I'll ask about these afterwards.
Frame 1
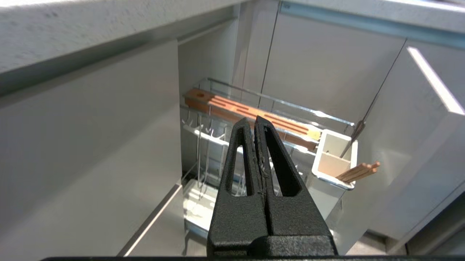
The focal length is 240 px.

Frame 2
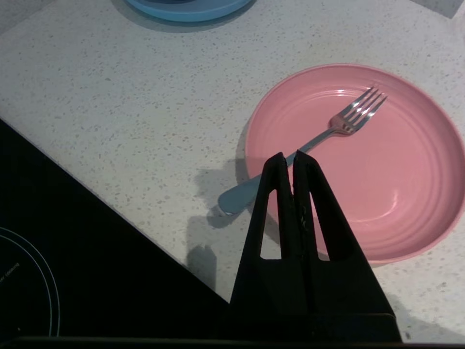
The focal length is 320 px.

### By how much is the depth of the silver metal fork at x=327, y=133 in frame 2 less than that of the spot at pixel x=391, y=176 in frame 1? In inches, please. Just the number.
3.3

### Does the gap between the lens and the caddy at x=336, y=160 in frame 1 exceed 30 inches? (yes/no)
No

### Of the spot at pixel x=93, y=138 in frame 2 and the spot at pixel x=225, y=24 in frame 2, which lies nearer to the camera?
spot at pixel x=93, y=138 in frame 2

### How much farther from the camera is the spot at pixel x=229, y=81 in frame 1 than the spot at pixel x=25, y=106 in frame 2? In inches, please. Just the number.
15.9

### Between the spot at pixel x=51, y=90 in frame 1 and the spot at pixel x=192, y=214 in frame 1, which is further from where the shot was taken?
spot at pixel x=192, y=214 in frame 1

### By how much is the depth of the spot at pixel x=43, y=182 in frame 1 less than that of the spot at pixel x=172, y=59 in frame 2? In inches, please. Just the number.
3.3

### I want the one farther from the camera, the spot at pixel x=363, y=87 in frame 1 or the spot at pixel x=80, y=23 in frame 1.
spot at pixel x=363, y=87 in frame 1

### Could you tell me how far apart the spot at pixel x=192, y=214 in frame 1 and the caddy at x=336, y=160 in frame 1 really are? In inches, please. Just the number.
19.9

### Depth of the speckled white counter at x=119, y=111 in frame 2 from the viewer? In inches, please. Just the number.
12.1

